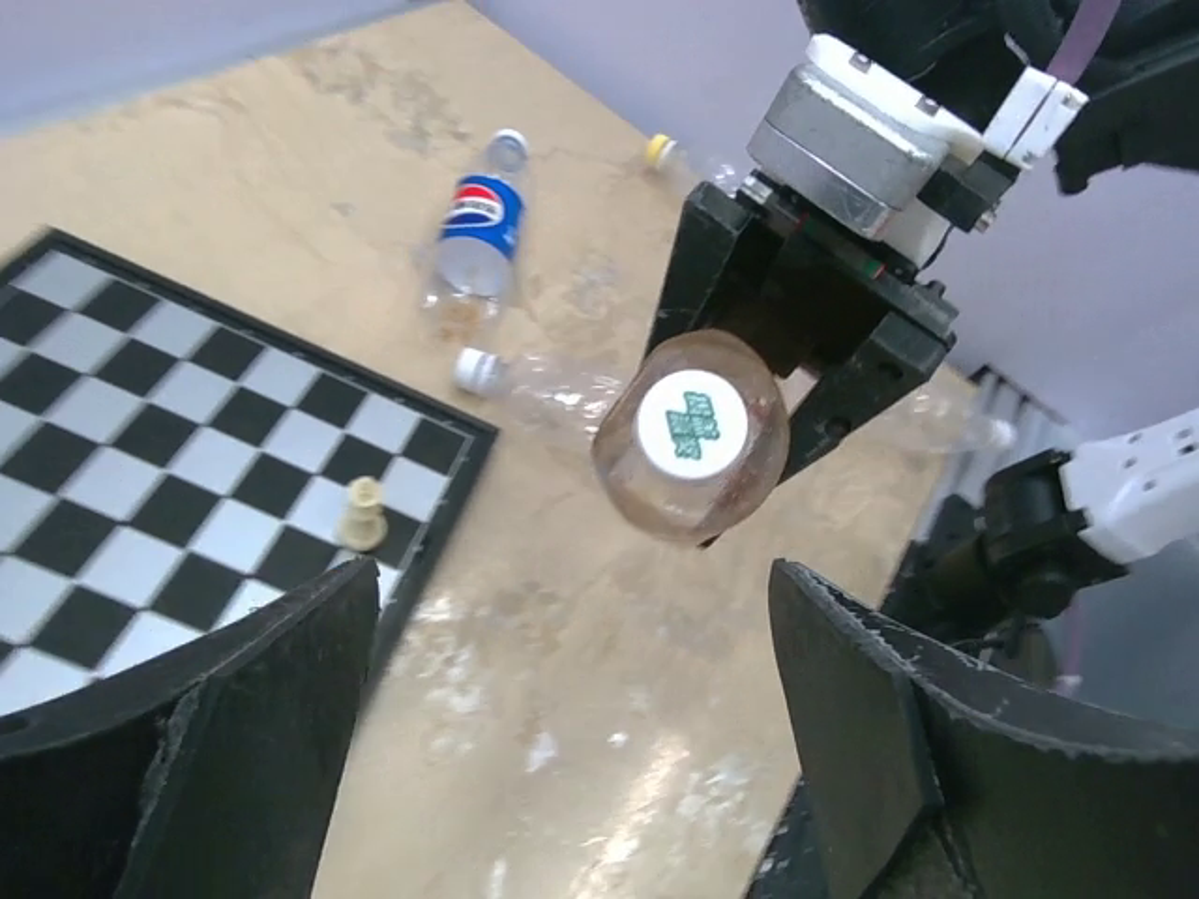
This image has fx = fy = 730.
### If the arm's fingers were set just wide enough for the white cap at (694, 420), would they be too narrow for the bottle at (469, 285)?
yes

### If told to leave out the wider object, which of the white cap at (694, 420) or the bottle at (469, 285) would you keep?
the white cap

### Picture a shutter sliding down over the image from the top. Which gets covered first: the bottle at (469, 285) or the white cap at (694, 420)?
the bottle

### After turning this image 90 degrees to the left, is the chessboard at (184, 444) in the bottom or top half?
bottom

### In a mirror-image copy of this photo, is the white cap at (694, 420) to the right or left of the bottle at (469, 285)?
left

